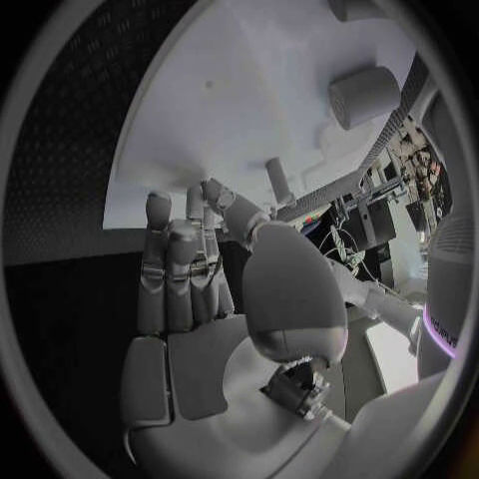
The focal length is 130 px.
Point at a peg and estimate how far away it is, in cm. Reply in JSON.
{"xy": [277, 181], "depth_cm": 12.2}
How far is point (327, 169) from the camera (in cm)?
20.8
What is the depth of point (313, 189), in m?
0.302
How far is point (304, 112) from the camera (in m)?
0.088
